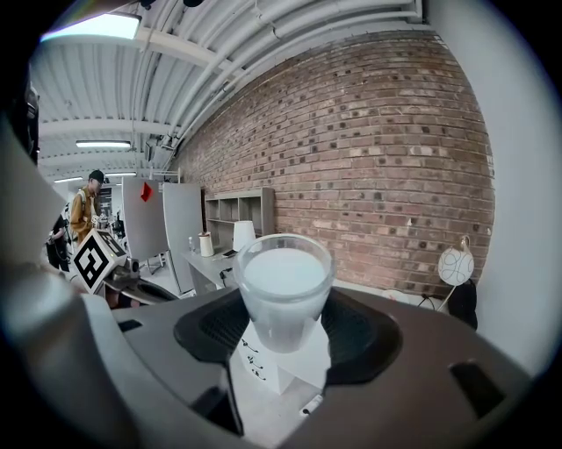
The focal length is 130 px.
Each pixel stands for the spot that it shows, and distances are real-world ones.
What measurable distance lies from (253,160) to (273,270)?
3.883 feet

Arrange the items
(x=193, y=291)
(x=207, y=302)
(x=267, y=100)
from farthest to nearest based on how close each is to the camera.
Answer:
(x=193, y=291), (x=267, y=100), (x=207, y=302)

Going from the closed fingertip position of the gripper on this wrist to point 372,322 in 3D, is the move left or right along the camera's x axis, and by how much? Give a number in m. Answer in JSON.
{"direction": "right", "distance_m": 0.049}

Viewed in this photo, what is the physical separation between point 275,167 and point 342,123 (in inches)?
21.26

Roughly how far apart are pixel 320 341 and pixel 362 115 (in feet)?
3.596

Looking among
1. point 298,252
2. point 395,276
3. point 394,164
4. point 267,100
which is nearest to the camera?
point 298,252

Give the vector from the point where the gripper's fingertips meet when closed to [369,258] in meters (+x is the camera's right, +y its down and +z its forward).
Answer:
(0.487, 0.146, 0.550)

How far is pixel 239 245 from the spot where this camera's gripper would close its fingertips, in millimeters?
728

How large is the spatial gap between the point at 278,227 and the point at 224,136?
126.8 cm

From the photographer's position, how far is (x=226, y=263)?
103.7cm

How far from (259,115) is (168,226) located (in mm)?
1599

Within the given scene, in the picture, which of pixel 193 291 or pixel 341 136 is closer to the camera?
pixel 341 136

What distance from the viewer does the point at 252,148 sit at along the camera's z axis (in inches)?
42.02

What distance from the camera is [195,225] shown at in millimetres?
1615

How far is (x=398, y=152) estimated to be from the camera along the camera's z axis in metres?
0.499

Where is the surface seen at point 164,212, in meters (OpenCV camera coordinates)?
(-1.428, -0.122, 1.280)

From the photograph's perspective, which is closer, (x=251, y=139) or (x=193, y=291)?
(x=251, y=139)

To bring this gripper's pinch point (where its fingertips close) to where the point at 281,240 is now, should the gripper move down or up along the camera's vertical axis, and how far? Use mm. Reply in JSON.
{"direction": "up", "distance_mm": 41}

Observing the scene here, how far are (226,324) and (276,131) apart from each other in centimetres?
113.5

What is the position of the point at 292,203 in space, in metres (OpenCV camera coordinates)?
(0.064, -0.131, 0.905)

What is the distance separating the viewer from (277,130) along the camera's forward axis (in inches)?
35.33

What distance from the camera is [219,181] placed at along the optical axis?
1.450m

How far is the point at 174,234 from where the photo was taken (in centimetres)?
139.3

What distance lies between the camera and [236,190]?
1261 mm

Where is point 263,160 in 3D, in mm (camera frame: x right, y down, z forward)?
(-159, -502, 1010)

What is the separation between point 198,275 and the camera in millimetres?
1228

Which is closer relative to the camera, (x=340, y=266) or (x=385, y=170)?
(x=385, y=170)
